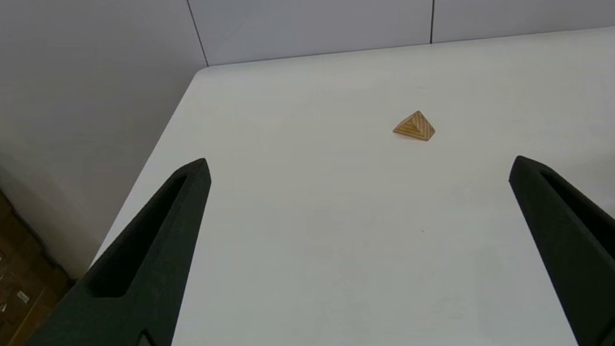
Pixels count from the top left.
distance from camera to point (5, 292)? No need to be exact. about 102 cm
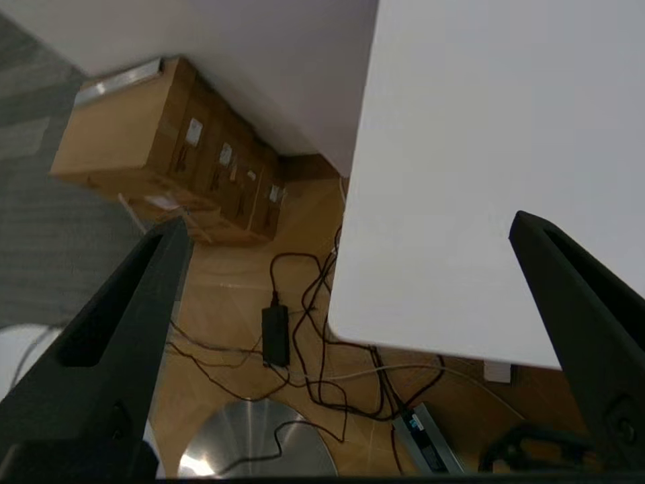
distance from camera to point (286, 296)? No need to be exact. about 140 cm
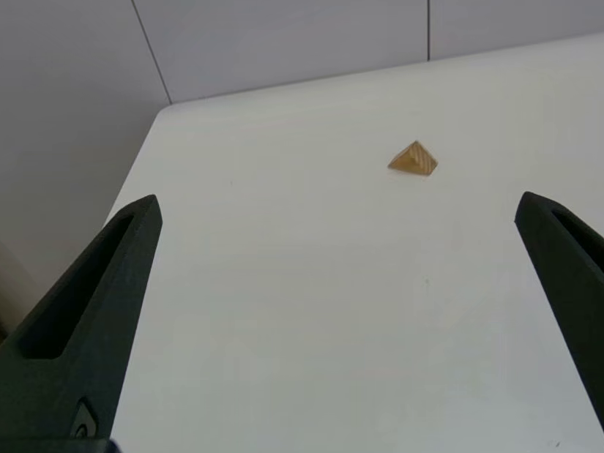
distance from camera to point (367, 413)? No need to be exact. about 31 cm
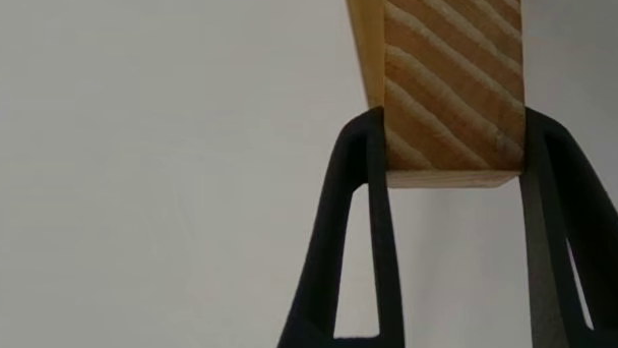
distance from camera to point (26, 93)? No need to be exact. about 24 cm
